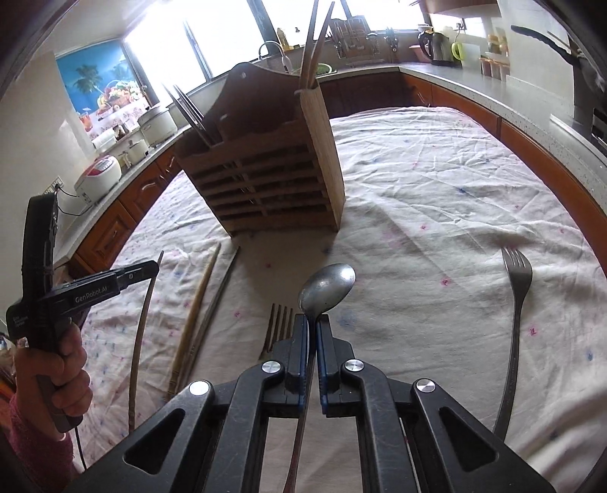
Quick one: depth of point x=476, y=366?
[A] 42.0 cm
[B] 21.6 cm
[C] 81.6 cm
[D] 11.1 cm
D
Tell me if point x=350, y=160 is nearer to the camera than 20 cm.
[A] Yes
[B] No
B
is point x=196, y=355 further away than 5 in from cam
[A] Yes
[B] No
A
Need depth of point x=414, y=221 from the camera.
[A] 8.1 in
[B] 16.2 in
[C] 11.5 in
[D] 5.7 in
A
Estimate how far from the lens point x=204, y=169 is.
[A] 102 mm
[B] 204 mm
B
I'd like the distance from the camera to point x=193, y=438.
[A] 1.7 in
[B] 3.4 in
A
